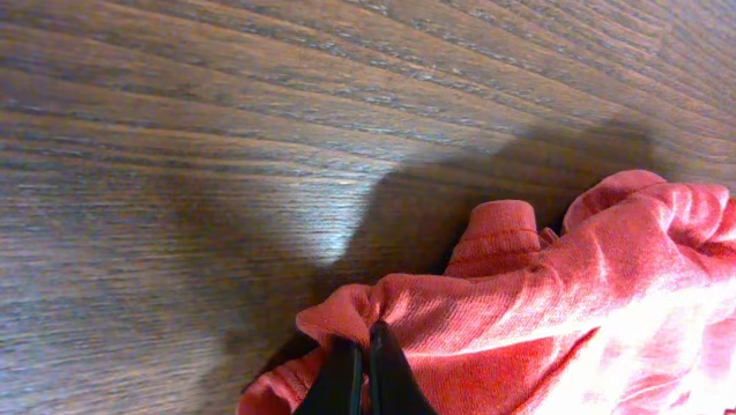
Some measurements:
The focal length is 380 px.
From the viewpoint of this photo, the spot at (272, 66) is 3.0 in away.
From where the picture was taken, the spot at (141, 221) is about 2.9 in away.
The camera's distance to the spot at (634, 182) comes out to 5.3 in.
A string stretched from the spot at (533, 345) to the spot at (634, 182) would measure 2.9 in.
